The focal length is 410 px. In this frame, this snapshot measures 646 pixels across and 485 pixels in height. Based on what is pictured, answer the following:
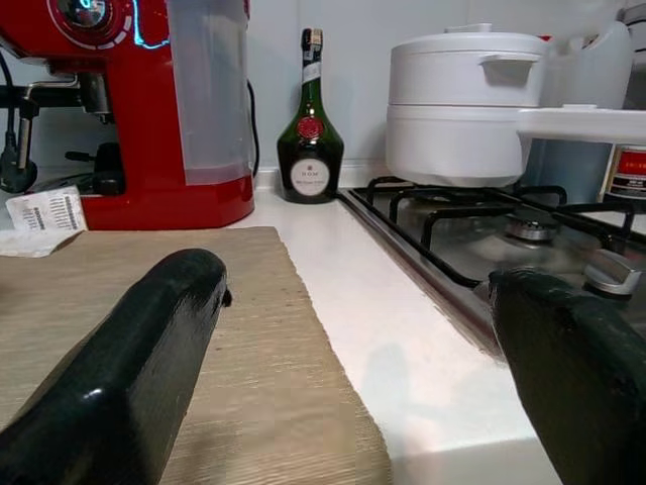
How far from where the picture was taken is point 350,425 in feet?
0.588

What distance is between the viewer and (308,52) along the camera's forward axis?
571mm

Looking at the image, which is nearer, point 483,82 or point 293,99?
point 483,82

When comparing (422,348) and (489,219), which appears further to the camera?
(489,219)

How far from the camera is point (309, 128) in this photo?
583 mm

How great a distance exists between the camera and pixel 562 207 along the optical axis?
455 millimetres

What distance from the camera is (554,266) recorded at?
1.118 ft

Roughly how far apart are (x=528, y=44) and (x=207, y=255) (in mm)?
482

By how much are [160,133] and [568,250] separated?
42.7 cm

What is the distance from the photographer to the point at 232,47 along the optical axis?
1.520 ft

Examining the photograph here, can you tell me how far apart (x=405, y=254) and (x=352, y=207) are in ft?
0.681

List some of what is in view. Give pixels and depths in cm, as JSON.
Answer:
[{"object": "red coffee machine", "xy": [151, 111], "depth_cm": 43.3}]

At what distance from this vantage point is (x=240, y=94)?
0.488 m

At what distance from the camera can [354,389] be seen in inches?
8.22

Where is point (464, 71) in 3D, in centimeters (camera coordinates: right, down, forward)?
(16.1, -18.5, 45.4)

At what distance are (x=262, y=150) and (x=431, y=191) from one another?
30.3 centimetres

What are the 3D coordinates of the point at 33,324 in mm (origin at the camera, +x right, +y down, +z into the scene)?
(-186, 57, 265)

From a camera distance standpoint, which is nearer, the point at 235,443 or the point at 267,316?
the point at 235,443
